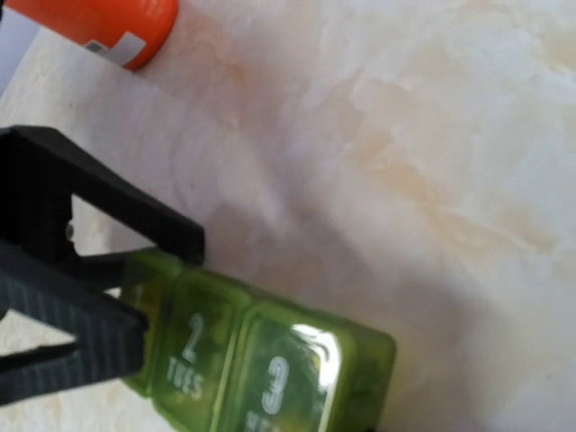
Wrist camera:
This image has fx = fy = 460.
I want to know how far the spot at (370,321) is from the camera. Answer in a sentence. Its depth is about 0.111 meters.
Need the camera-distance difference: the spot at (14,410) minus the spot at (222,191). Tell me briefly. About 0.072 meters.
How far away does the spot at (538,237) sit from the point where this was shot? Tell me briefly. Maybe 0.090 meters.
